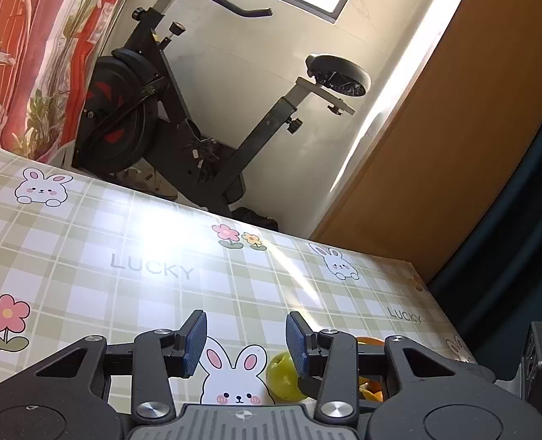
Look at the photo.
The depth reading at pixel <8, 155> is 32.0 cm.
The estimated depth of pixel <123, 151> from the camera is 103.5 cm.
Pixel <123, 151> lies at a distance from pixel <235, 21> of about 67.5 cm.
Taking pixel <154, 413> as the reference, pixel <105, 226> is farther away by 25.9 cm.
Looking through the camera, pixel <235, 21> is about 106.5 cm away.
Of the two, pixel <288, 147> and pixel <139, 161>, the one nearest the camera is pixel <139, 161>.
